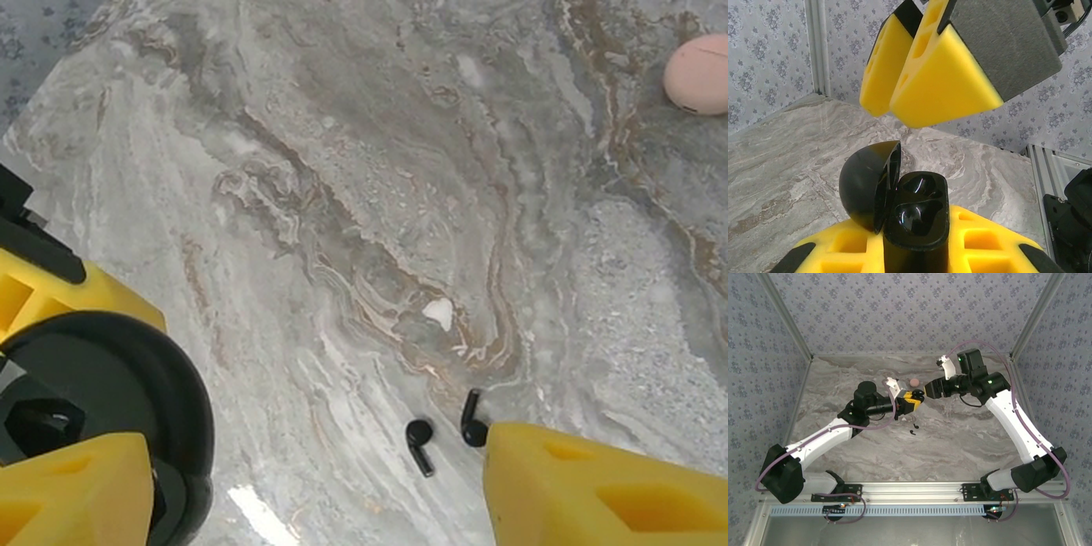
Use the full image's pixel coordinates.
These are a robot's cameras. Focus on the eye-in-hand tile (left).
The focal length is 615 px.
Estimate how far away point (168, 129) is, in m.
0.568
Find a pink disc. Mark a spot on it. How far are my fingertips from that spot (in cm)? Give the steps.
Where the fingertips would meet: at (316, 455), depth ≈ 9.3 cm
Pink disc: at (714, 74), depth ≈ 35.2 cm
Ahead = object depth − fingertip depth = 35.2 − 9.3 = 25.9 cm
Right of the fingertips ≈ 23.4 cm
Down from the fingertips ≈ -12.2 cm
Straight-line distance = √(ahead² + right² + down²) = √(25.9² + 23.4² + (-12.2)²) = 37.0 cm
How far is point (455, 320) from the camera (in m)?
0.391
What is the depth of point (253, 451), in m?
0.423
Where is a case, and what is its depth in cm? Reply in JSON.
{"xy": [105, 388], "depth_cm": 11.7}
